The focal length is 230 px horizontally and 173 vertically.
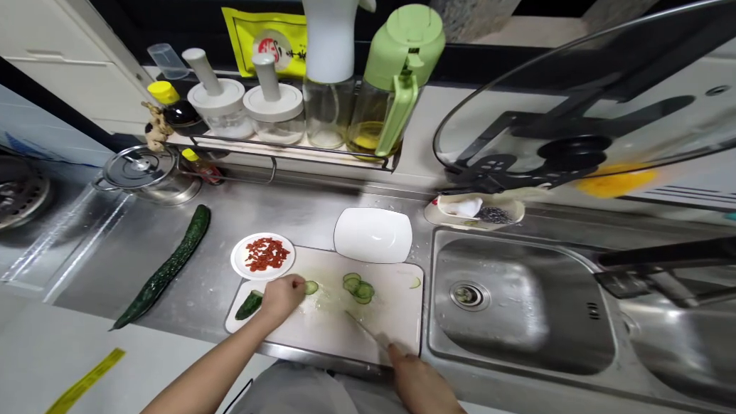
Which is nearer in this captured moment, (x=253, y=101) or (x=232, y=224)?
(x=253, y=101)

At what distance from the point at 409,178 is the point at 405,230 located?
0.542ft

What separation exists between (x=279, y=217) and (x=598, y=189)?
632 mm

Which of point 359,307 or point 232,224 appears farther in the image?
point 232,224

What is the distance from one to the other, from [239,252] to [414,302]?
416 millimetres

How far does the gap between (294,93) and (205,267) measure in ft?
1.685

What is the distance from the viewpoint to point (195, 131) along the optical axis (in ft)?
1.052

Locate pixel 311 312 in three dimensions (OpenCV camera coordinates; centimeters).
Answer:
(-11.6, 29.6, 44.3)

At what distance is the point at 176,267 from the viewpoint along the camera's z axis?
42.2 cm

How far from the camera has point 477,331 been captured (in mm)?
687

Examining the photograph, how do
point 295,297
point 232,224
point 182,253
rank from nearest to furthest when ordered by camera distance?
1. point 295,297
2. point 182,253
3. point 232,224

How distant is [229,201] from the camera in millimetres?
581

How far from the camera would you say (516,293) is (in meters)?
0.773

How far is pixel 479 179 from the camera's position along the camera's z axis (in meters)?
0.453

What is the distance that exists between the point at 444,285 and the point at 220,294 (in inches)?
25.21

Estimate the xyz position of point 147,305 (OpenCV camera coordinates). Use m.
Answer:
(-0.472, 0.282, 0.374)

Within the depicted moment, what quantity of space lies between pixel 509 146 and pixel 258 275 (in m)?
0.579

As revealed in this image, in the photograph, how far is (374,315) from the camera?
1.531 feet

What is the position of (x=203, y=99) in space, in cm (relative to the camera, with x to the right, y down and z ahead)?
(-21.4, -18.9, 27.1)

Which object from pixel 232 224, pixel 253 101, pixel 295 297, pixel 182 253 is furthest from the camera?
pixel 232 224

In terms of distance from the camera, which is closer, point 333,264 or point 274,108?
point 274,108

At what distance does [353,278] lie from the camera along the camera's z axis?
497mm

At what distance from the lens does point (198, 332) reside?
0.382m
